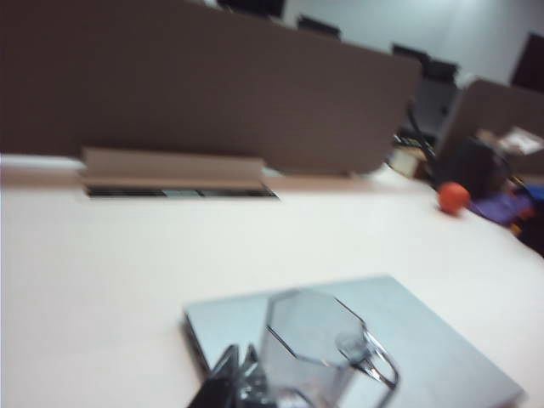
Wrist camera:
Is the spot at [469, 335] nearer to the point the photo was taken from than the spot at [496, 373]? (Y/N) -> N
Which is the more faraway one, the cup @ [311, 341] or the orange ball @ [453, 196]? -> It would be the orange ball.
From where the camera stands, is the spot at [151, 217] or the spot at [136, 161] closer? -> The spot at [151, 217] is the nearer one.
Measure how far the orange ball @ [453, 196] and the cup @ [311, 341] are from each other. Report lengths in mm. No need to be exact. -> Around 849 mm.
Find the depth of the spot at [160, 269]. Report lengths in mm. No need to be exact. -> Its depth is about 510 mm.
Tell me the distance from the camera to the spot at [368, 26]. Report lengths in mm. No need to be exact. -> The camera is 4326 mm from the spot at [368, 26].
